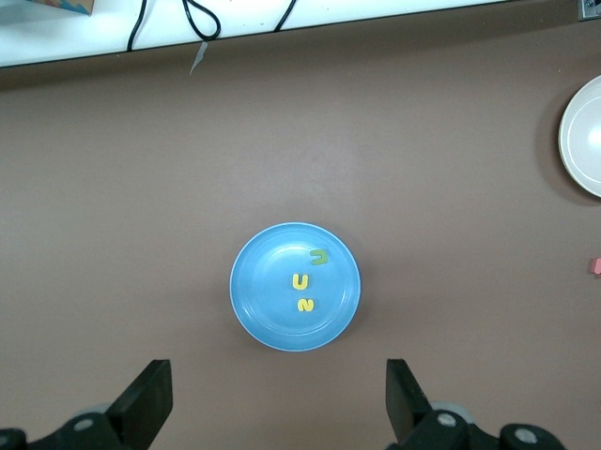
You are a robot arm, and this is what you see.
1. How far from the camera would you say the spot at pixel (358,185) is?
1. 27.1 centimeters
2. 12.9 centimeters
3. 57.0 centimeters
3
2. Okay, the spot at pixel (401,423) versus the spot at pixel (45,45): which one's closer to the camera?
1. the spot at pixel (401,423)
2. the spot at pixel (45,45)
1
3. Camera distance of the spot at pixel (304,81)?
1. 19.1 centimeters
2. 56.7 centimeters
3. 27.5 centimeters
4. 39.5 centimeters
2
4. At what distance from the camera does the spot at pixel (137,90) appear?
1. 18.7 centimeters
2. 56.7 centimeters
3. 32.5 centimeters
2
5. The spot at pixel (140,266) — depth?
1. 57.3 centimeters
2. 113.5 centimeters
1
6. I'd like to know the distance between the spot at pixel (140,266) and the spot at pixel (358,185).
1. 25.7 centimeters
2. 18.0 centimeters
3. 36.6 centimeters
3
